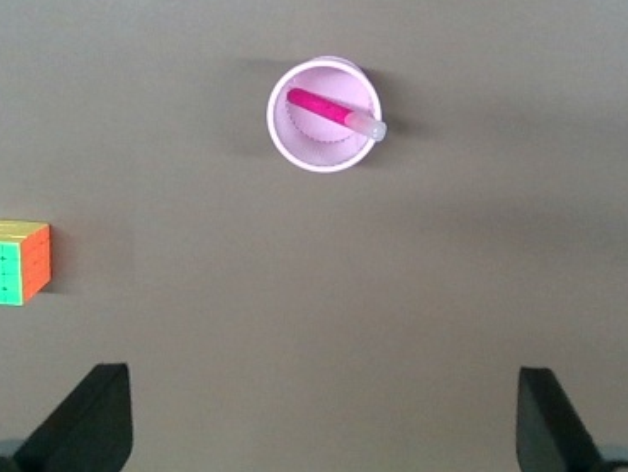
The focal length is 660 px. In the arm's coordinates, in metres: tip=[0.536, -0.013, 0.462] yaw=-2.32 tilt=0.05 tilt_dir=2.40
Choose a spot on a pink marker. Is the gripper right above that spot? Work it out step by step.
Pink marker: pixel (314, 104)
Spot straight below the gripper: (355, 150)
Offset right in the picture ~ -0.034 m
Offset up in the picture ~ 0.048 m
Picture right, in the arm's axes = (cos(yaw), sin(yaw)) = (cos(-2.32), sin(-2.32)) = (-0.681, -0.732)
Picture up, in the arm's axes = (-sin(yaw), cos(yaw)) = (0.732, -0.681)
Move = offset right * picture right + offset up * picture up = -0.034 * (-0.681, -0.732) + 0.048 * (0.732, -0.681) = (0.058, -0.008) m
New position = tip + move = (0.536, -0.013) + (0.058, -0.008) = (0.594, -0.021) m
Length of the move = sqrt(0.058**2 + (-0.008)**2) = 0.059 m
Lined up (within 0.02 m)? 0.059 >= 0.02, so no
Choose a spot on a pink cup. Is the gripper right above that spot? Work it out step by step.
Pink cup: pixel (321, 146)
Spot straight below the gripper: (355, 150)
Offset right in the picture ~ -0.030 m
Offset up in the picture ~ 0.007 m
Picture right, in the arm's axes = (cos(yaw), sin(yaw)) = (cos(-2.32), sin(-2.32)) = (-0.681, -0.732)
Picture up, in the arm's axes = (-sin(yaw), cos(yaw)) = (0.732, -0.681)
Move = offset right * picture right + offset up * picture up = -0.030 * (-0.681, -0.732) + 0.007 * (0.732, -0.681) = (0.026, 0.017) m
New position = tip + move = (0.536, -0.013) + (0.026, 0.017) = (0.562, 0.004) m
Length of the move = sqrt(0.026**2 + 0.017**2) = 0.031 m
Lined up (within 0.02 m)? 0.031 >= 0.02, so no
